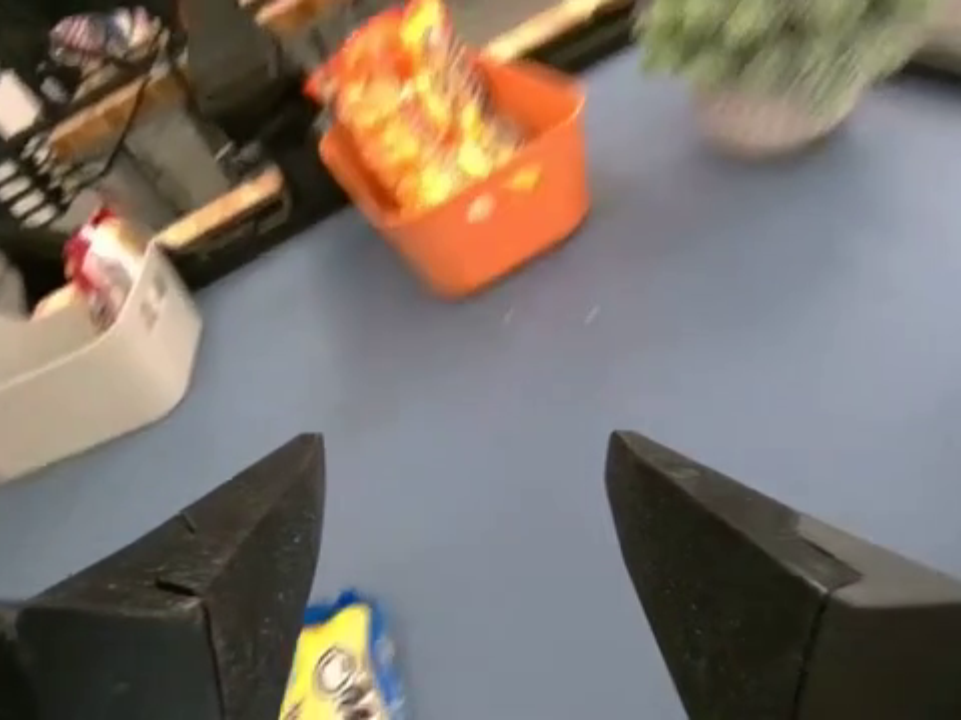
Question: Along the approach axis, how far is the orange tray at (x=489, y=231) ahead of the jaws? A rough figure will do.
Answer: roughly 29 cm

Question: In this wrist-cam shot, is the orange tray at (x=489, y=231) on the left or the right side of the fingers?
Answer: right

